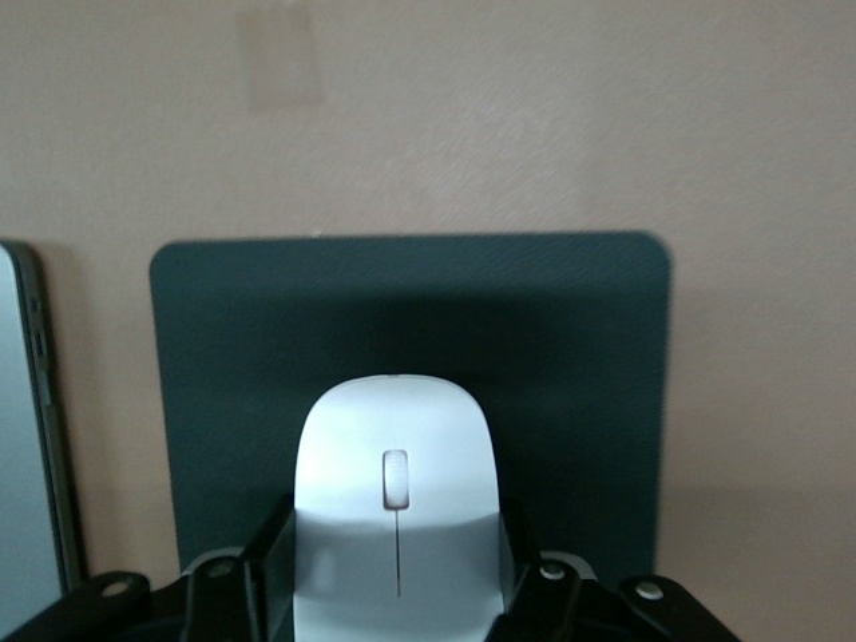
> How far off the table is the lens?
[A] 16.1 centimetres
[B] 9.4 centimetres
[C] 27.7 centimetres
A
